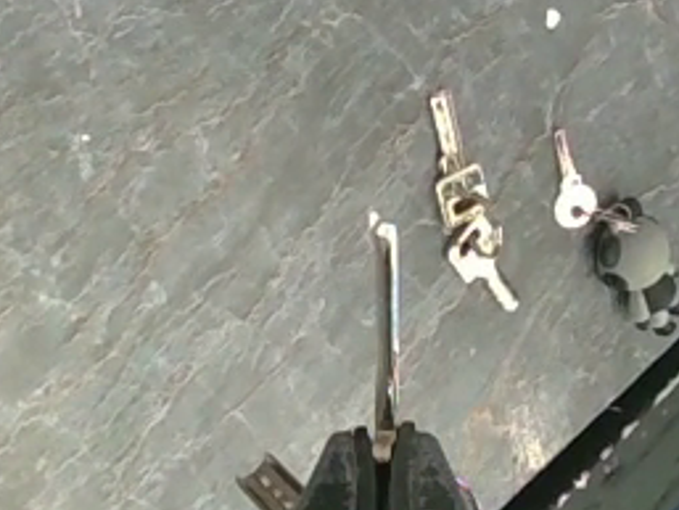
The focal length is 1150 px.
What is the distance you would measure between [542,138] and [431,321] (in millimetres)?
74

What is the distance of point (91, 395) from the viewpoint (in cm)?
27.0

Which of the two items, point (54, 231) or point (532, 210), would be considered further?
point (532, 210)

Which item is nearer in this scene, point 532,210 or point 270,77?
point 270,77

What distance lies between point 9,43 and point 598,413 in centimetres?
26.5

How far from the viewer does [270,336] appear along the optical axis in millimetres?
307

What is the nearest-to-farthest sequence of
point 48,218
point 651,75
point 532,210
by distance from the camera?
1. point 48,218
2. point 532,210
3. point 651,75

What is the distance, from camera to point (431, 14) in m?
0.330

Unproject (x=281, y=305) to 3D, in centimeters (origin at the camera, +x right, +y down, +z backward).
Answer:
(-1.5, 1.4, -30.7)

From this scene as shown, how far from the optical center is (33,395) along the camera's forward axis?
0.259m

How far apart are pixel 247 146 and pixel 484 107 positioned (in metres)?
0.093

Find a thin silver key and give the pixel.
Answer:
(387, 331)

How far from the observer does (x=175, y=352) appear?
0.935ft

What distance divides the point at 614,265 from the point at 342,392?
0.402 feet

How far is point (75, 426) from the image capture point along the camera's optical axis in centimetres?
26.9

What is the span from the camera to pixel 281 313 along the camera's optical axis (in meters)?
0.307

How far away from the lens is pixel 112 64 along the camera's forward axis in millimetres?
262

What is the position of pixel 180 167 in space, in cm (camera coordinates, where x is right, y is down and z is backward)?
(-3.8, -2.1, -27.9)
